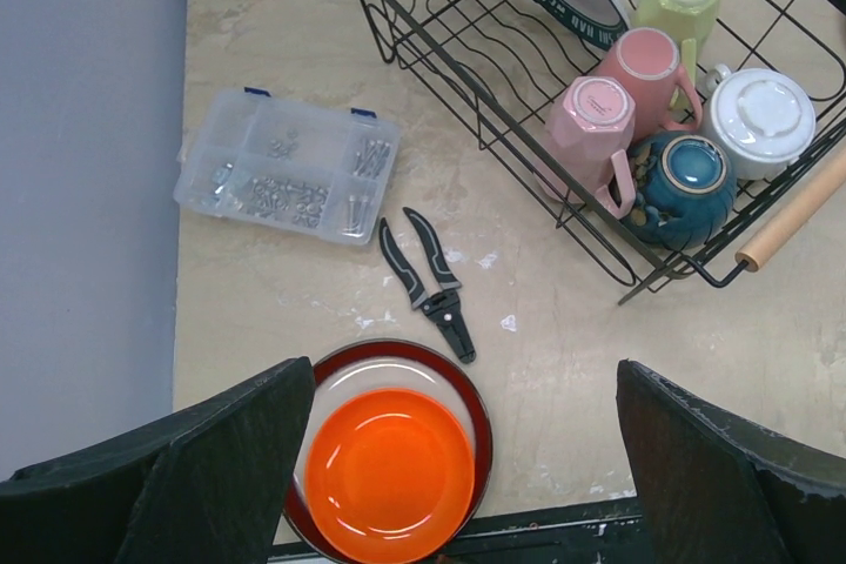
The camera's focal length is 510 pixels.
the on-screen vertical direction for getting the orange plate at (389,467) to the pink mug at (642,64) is up
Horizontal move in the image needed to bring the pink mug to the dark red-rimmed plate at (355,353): left.
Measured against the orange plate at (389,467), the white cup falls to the right in the image.
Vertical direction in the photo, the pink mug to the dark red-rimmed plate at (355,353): down.
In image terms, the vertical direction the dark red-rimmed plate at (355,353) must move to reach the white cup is up.
